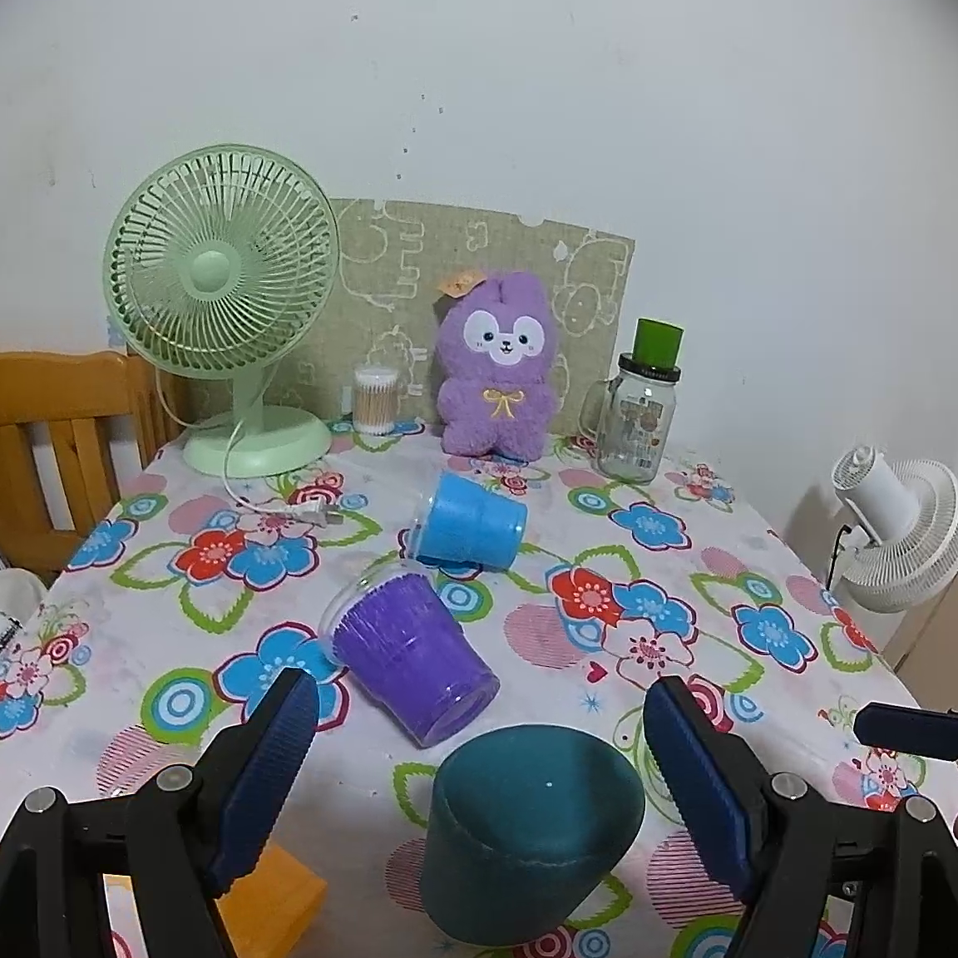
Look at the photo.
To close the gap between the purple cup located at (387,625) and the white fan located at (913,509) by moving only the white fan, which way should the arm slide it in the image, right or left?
left
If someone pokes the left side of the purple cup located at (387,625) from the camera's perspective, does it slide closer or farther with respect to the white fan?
closer
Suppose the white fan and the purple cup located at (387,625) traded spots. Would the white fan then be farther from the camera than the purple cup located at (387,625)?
no
